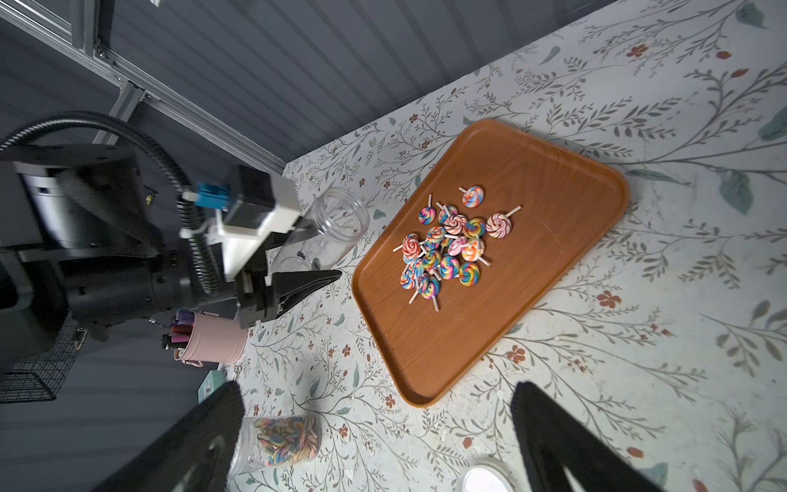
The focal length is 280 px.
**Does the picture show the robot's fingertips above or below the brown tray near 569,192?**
below

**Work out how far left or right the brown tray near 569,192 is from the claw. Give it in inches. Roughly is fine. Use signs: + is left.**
-7

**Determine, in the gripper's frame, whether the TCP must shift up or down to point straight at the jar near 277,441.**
down

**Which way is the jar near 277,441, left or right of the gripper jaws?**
left

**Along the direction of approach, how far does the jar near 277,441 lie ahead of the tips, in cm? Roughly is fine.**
15

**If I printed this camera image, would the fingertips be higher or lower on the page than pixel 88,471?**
higher

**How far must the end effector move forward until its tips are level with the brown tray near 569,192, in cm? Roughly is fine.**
21

